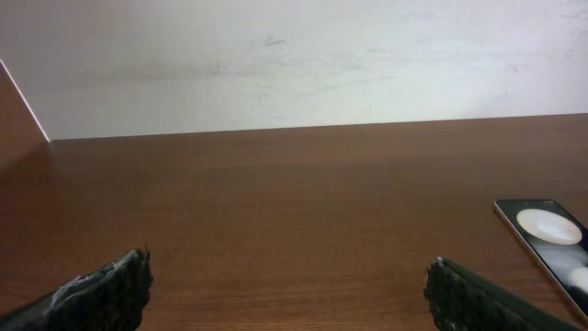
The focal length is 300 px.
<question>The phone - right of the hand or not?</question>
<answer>Yes.</answer>
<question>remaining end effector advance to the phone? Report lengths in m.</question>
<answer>Approx. 0.185 m.</answer>
